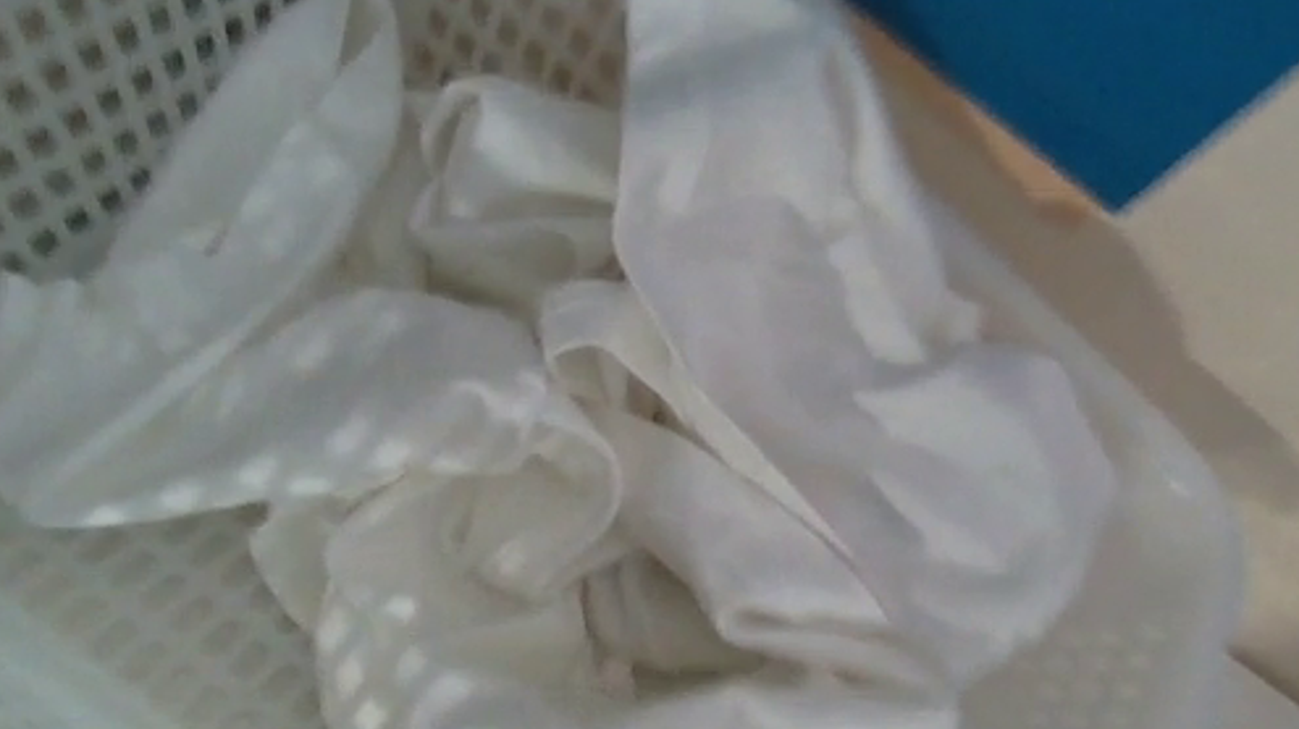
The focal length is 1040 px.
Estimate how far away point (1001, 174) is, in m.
0.302
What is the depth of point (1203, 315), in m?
0.312
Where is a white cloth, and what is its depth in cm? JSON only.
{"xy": [646, 465], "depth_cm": 24.5}
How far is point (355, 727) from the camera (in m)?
0.249
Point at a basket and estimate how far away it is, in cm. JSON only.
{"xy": [116, 680], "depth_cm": 24.9}
